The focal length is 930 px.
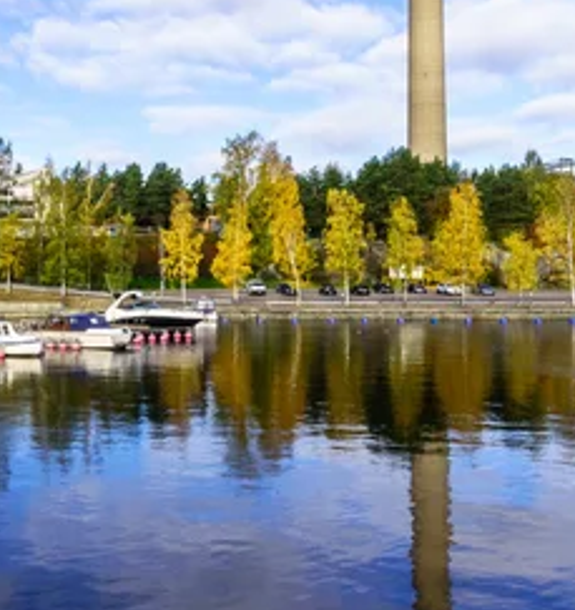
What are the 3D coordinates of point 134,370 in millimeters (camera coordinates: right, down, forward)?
(-9367, 4075, 56765)

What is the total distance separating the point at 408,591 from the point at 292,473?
34.2 feet

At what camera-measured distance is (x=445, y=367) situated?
5616cm

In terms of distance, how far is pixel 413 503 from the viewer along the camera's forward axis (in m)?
24.1

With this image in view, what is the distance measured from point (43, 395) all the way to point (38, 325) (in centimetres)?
3490

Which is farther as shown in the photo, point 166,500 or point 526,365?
point 526,365

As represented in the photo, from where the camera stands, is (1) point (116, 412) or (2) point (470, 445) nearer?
(2) point (470, 445)

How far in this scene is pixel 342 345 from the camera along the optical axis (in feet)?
234

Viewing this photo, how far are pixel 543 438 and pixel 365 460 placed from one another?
7937 millimetres

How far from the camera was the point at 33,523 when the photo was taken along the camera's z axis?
72.2 ft

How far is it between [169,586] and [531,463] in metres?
15.2

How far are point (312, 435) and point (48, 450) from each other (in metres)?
9.36

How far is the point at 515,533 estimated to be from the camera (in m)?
21.4

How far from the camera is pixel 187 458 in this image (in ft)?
98.1

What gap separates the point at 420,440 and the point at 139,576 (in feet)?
54.1

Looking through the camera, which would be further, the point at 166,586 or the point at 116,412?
the point at 116,412

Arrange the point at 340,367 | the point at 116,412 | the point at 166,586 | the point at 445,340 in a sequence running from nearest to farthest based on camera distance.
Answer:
the point at 166,586, the point at 116,412, the point at 340,367, the point at 445,340

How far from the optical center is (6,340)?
63051 mm

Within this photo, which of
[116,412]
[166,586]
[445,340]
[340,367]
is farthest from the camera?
[445,340]

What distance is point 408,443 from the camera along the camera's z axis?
32.4 meters

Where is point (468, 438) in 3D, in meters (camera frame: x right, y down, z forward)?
(6.46, 4.81, 33.37)

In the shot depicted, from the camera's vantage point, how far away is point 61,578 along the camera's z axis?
1808 cm

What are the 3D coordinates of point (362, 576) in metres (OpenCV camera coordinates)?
(1.48, 5.38, 18.35)
